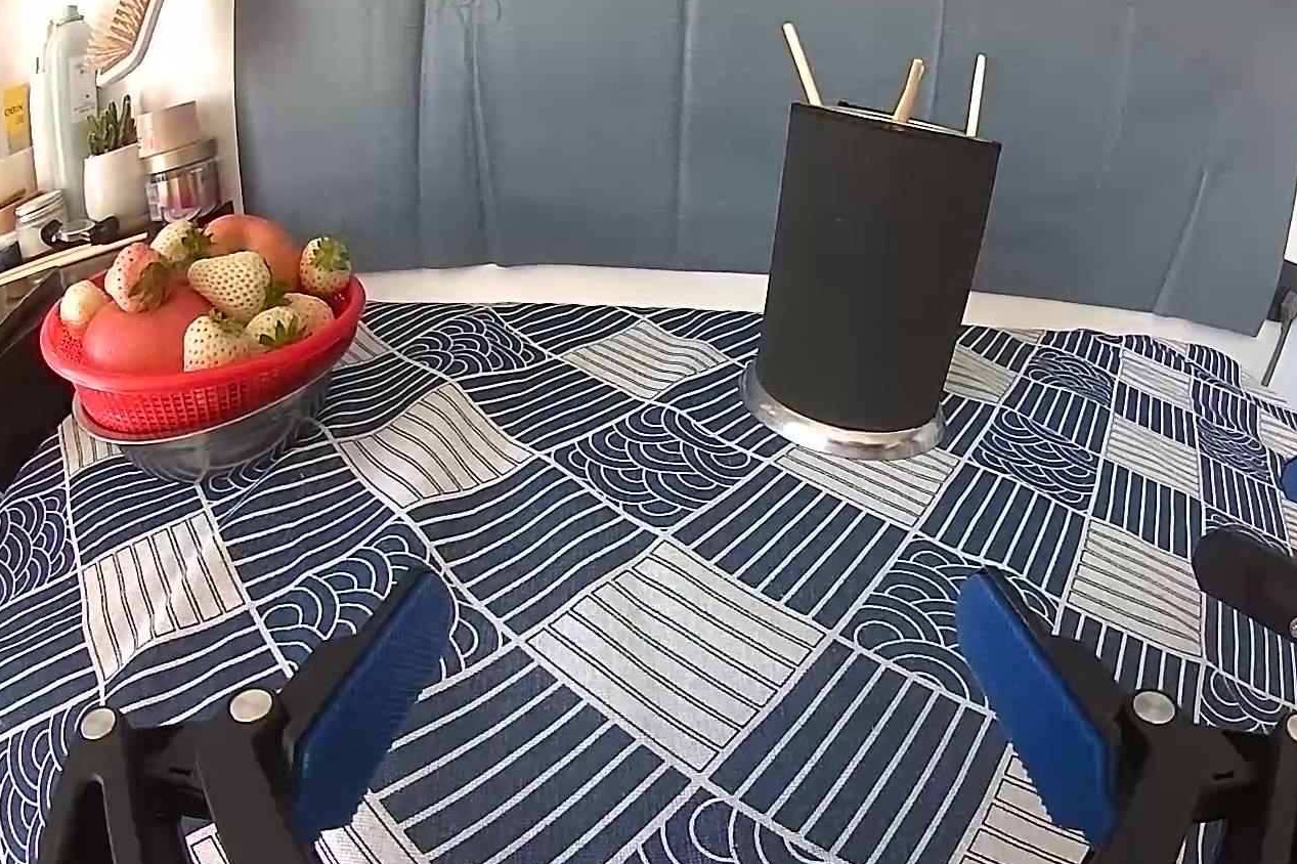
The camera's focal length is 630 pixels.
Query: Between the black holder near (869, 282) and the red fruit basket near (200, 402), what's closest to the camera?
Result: The red fruit basket.
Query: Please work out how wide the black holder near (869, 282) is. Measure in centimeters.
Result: Approx. 9.7 cm.
